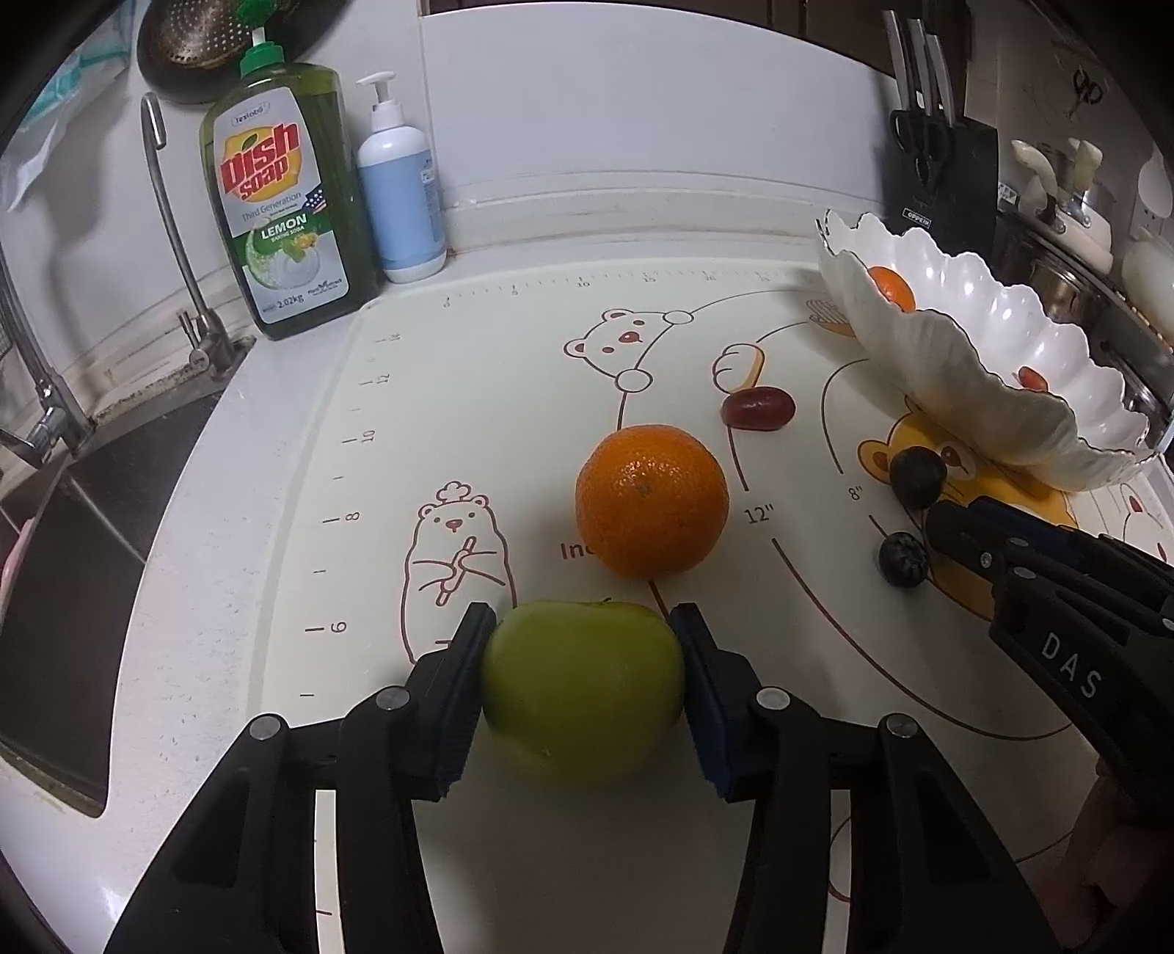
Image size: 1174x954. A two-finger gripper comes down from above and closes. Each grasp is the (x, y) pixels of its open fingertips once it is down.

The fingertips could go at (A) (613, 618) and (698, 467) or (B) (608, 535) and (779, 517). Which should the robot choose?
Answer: A

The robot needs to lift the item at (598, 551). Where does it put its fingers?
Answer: [[548, 515], [750, 543]]

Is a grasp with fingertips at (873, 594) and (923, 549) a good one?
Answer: No

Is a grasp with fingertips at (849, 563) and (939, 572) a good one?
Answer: No

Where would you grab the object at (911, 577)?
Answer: [[858, 528], [934, 608]]

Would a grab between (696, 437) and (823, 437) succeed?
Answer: No

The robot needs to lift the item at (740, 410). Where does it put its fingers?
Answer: [[690, 415], [814, 420]]

